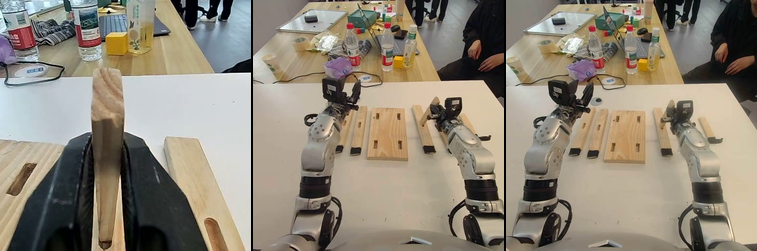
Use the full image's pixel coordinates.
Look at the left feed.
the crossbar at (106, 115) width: 0.011 m
